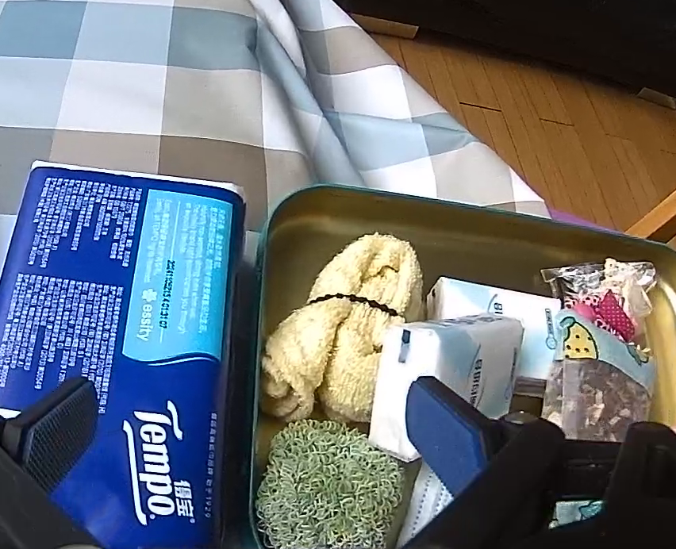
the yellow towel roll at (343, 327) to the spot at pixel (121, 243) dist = 9.8 centimeters
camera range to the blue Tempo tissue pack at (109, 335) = 20.4 centimeters
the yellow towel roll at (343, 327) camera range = 25.3 centimeters
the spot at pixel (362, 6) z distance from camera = 100.5 centimeters
